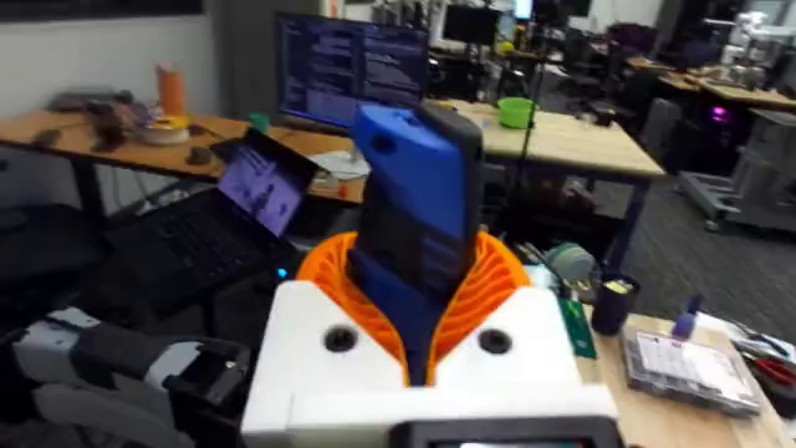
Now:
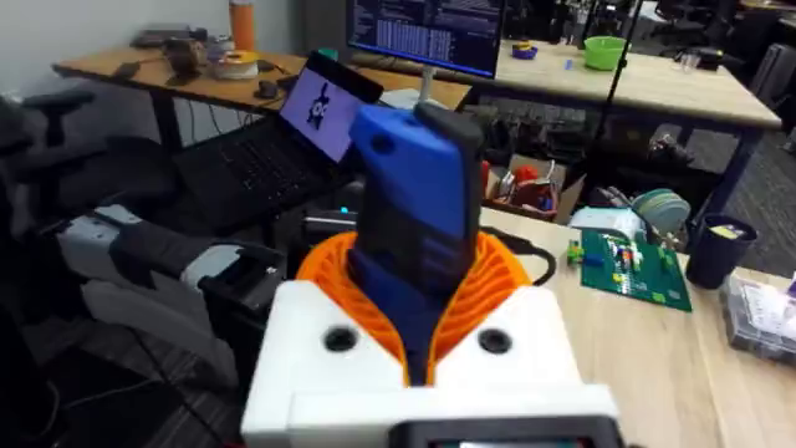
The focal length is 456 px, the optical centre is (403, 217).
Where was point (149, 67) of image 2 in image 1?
[71, 134]
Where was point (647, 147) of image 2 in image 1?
[559, 196]
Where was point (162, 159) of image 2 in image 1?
[87, 232]
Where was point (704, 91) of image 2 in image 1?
[601, 146]
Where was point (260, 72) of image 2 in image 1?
[191, 137]
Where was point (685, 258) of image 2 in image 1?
[590, 309]
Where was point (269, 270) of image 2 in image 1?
[228, 365]
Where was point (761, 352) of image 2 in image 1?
[652, 391]
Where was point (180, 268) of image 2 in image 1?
[144, 368]
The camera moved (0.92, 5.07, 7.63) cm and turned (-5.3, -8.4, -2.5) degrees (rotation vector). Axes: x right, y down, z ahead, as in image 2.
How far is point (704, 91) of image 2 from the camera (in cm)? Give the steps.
Match in image 1: (601, 146)
Lens distortion: small
Corrected for the turn = (601, 146) rotated by (5.3, 8.4, 2.5) degrees = (696, 106)
Disparity in y = 106 - 91 = 15 px
Pixels from centre = 106 - 217 = -111 px
Depth = (focal length * move down - pixels from centre * move ahead) / disparity = (456 * 5.07 - (-111) * 7.63) / 15 = (2311.92 - (-846.93)) / 15 = 3158.85 / 15 = 210.6 cm
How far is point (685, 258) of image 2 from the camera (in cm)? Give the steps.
Match in image 1: (590, 309)
Lens distortion: small
Corrected for the turn = (590, 309) rotated by (5.3, 8.4, 2.5) degrees = (666, 281)
Disparity in y = 281 - 258 = 23 px
Pixels from centre = 281 - 217 = 64 px
Depth = (focal length * move down - pixels from centre * move ahead) / disparity = (456 * 5.07 - 64 * 7.63) / 23 = (2311.92 - 488.32) / 23 = 1823.6 / 23 = 79.3 cm
